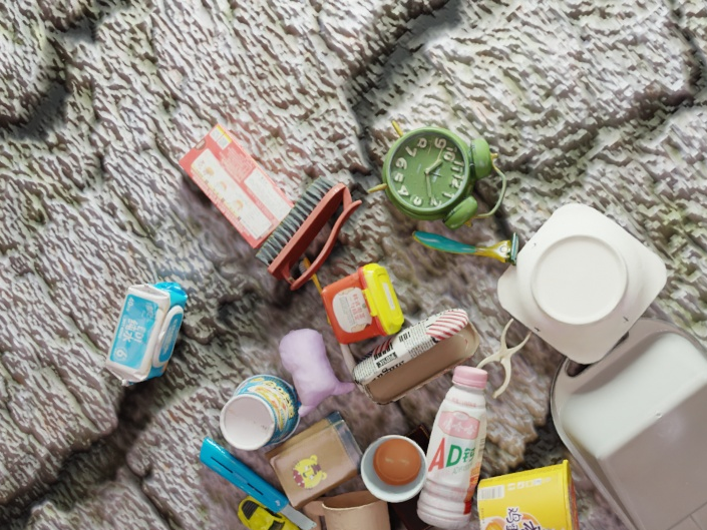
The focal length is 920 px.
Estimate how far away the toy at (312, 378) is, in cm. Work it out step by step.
Edge pixels: (289, 332), (325, 399)
Real size ≈ 9.9 cm
Size in pixels = √((325 − 289)² + (399 − 332)²) = 76 px
Distance = focal length × real size / size in pixels = 920 × 9.9 / 76 = 119.8 cm
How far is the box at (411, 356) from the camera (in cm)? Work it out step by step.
Edge pixels: (353, 379), (479, 335)
Real size ≈ 16.6 cm
Size in pixels = √((479 − 353)² + (379 − 335)²) = 133 px
Distance = focal length × real size / size in pixels = 920 × 16.6 / 133 = 114.8 cm
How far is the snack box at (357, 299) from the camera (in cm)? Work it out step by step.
Edge pixels: (363, 265), (387, 335)
Real size ≈ 9.3 cm
Size in pixels = √((387 − 363)² + (335 − 265)²) = 74 px
Distance = focal length × real size / size in pixels = 920 × 9.3 / 74 = 115.6 cm
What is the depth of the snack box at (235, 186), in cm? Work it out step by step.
Edge pixels: (198, 142), (276, 227)
Real size ≈ 15.0 cm
Size in pixels = √((276 − 198)² + (227 − 142)²) = 115 px
Distance = focal length × real size / size in pixels = 920 × 15.0 / 115 = 120.0 cm
